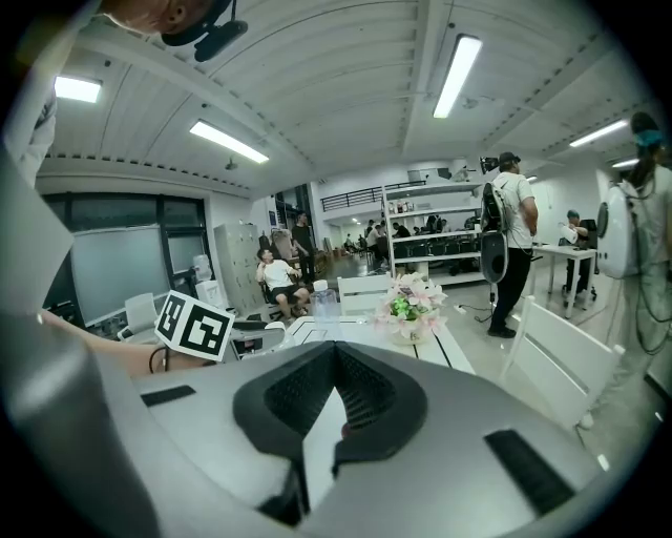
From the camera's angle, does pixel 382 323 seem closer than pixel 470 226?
Yes

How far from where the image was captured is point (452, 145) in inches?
92.41

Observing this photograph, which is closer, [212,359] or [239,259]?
[212,359]

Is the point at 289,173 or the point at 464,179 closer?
the point at 464,179

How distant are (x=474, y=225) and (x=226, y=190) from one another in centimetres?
507.4

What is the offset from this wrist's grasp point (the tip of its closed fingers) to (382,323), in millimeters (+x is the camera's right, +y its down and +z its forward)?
(127, 102, 296)

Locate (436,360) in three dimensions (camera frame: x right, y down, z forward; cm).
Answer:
(24.9, 24.1, 32.6)

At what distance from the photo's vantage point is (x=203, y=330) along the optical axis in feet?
0.489

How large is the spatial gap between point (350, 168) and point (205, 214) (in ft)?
10.659

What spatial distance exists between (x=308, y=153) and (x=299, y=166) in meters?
0.578

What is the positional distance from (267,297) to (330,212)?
12.612 ft

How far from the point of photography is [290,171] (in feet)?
10.735

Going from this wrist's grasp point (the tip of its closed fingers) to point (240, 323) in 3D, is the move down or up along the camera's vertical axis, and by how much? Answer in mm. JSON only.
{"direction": "down", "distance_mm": 66}

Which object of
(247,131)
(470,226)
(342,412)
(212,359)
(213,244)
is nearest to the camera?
(212,359)

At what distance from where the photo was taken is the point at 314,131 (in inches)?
79.25

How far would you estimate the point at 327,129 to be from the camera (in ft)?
6.571

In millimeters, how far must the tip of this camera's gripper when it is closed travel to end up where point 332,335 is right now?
292

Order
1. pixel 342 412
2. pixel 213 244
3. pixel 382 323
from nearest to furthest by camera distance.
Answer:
1. pixel 342 412
2. pixel 382 323
3. pixel 213 244

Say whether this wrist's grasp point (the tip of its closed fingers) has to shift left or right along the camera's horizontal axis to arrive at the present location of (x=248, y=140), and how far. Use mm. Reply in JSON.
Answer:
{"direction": "left", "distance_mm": 1354}

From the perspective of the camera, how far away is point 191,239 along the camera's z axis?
249.0cm

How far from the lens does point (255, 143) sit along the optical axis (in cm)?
197.1

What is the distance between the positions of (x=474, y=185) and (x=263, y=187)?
4583 mm

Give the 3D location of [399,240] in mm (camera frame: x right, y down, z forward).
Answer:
(1065, -438, 2610)

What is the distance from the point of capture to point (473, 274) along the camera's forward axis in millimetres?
2521

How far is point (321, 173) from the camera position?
3142 millimetres

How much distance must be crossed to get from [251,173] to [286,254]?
2.388 metres

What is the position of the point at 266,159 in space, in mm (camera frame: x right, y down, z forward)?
(-1055, -1567, 1960)
